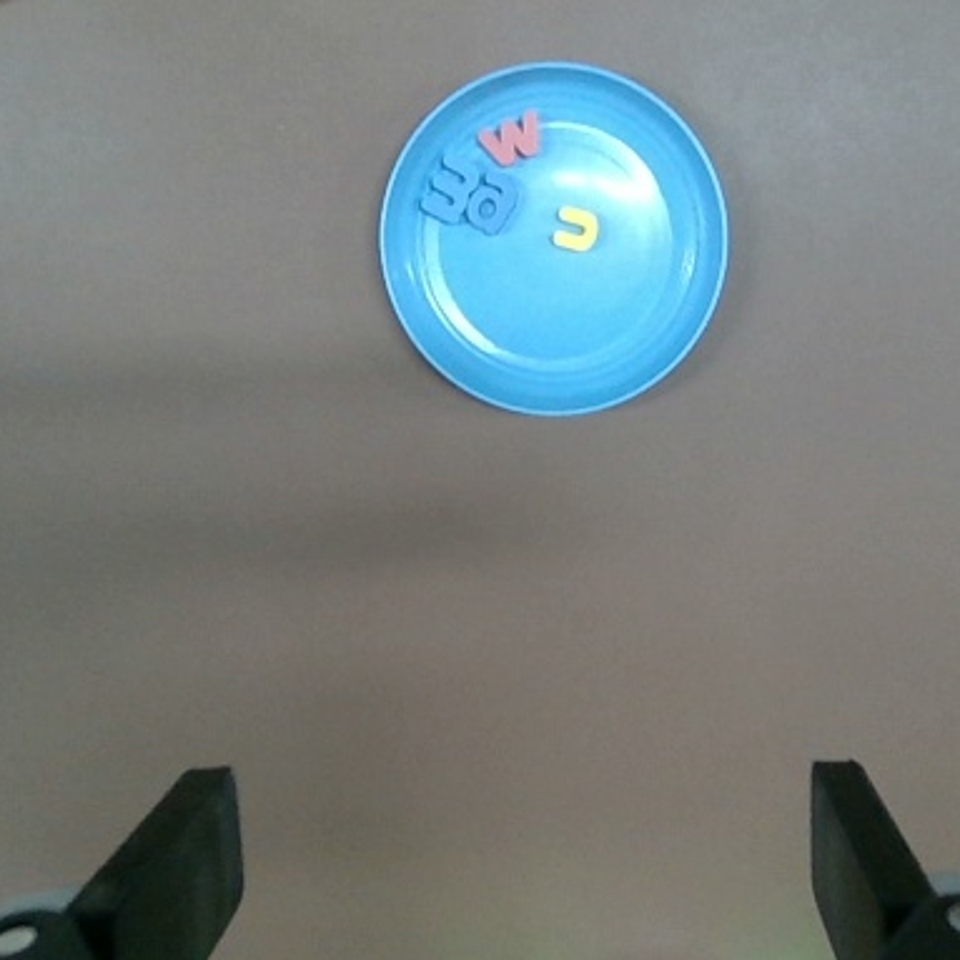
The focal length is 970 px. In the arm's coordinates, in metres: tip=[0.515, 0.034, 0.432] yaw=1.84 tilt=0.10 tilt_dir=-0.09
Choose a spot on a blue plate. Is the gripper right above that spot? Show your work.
Blue plate: pixel (555, 206)
Where the gripper would land: (591, 379)
Gap right in the picture ≈ -0.021 m
Gap up in the picture ≈ 0.101 m
Picture right, in the arm's axes = (cos(yaw), sin(yaw)) = (cos(1.84), sin(1.84)) = (-0.266, 0.964)
Picture up, in the arm's axes = (-sin(yaw), cos(yaw)) = (-0.964, -0.266)
Move = gap right * picture right + gap up * picture up = -0.021 * (-0.266, 0.964) + 0.101 * (-0.964, -0.266) = (-0.092, -0.047) m
Goal = tip + move = (0.515, 0.034) + (-0.092, -0.047) = (0.423, -0.013) m
Distance to move = sqrt((-0.092)^2 + (-0.047)^2) = 0.103 m
Lined up (within 0.02 m)? 0.103 >= 0.02, so no
